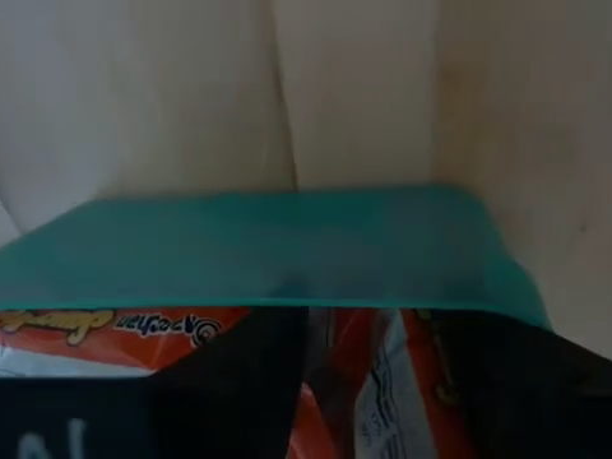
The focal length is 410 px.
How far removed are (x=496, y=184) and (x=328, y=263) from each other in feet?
0.198

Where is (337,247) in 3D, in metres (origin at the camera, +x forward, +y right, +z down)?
(0.107, 0.008, 0.005)

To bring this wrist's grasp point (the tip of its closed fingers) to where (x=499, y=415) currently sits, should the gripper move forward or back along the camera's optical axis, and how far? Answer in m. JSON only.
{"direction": "back", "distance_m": 0.036}

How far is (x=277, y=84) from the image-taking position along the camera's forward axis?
0.394 ft

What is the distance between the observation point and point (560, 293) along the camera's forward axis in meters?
0.138

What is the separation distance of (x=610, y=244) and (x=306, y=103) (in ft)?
0.346

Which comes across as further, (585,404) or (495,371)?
(495,371)

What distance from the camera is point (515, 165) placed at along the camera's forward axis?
11.6 cm

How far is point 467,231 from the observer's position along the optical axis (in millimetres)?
106

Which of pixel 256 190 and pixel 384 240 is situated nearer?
pixel 384 240

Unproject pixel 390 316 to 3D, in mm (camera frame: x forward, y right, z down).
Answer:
(96, 20, 21)

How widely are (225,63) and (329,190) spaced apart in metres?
0.049

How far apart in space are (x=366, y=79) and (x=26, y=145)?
0.123m

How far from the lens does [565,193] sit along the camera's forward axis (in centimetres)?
11.7

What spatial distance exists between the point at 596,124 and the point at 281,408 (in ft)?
0.353

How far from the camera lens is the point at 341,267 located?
9.9 centimetres

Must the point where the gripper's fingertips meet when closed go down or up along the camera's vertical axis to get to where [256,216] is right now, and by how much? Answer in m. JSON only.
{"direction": "up", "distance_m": 0.024}

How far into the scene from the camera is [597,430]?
49 millimetres

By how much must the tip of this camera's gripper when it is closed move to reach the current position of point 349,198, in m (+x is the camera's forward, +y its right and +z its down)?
(0.021, -0.006, -0.030)

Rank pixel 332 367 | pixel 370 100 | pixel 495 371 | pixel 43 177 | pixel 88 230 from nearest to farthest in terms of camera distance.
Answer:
1. pixel 495 371
2. pixel 332 367
3. pixel 370 100
4. pixel 88 230
5. pixel 43 177

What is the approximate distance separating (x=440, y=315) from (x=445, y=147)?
5.1 cm

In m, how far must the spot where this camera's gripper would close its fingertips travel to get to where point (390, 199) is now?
0.034

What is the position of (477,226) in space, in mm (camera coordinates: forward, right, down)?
(107, 46, -1)

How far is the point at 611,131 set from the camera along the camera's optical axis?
105mm

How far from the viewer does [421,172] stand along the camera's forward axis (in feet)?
0.409

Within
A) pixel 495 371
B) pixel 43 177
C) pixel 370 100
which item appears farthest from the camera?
pixel 43 177
